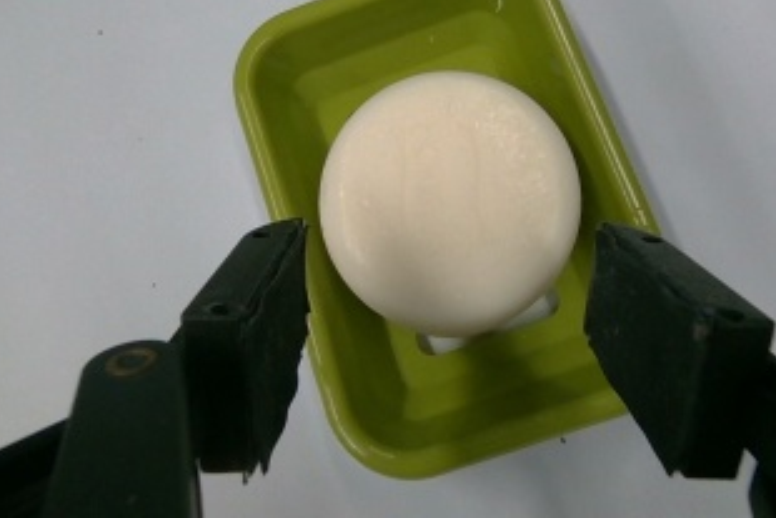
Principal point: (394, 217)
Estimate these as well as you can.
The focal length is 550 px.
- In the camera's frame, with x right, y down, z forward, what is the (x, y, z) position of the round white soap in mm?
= (13, -4, 128)
